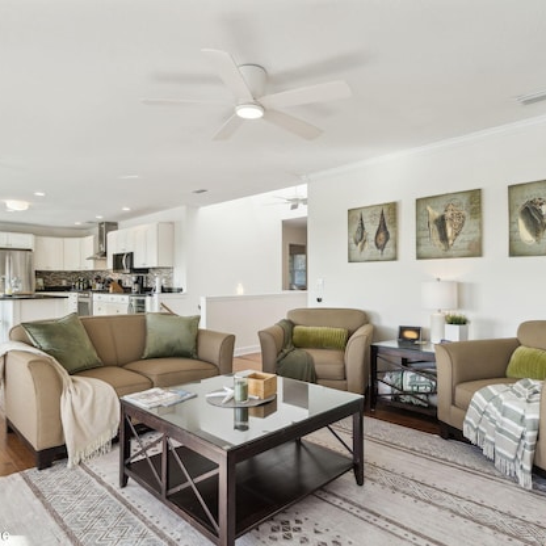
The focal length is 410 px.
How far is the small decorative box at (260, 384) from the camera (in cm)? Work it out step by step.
Edge pixels: (247, 385), (277, 385)
Physical size ≈ 17.6 cm
Size in the image = 277 - 247 = 30 px
Depth = focal length * physical size / size in the image = 410 * 17.6 / 30 = 240.5 cm
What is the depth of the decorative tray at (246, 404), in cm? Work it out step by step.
Edge pixels: (205, 400), (276, 399)
Physical size ≈ 40.6 cm
Size in the image = sqrt((276 - 205)^2 + (400 - 399)^2) = 71 px
Depth = focal length * physical size / size in the image = 410 * 40.6 / 71 = 234.5 cm
